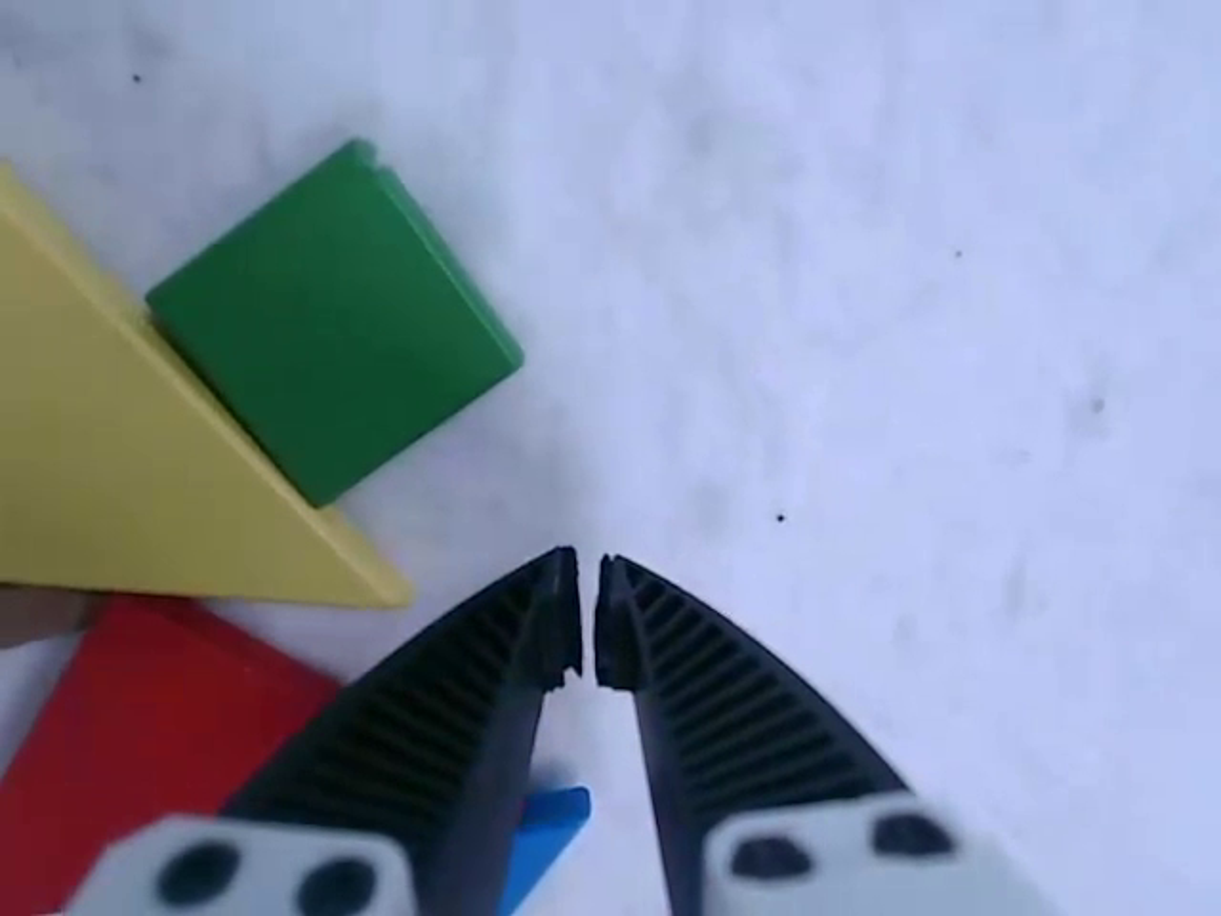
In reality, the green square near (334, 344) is 3.7 cm wide.
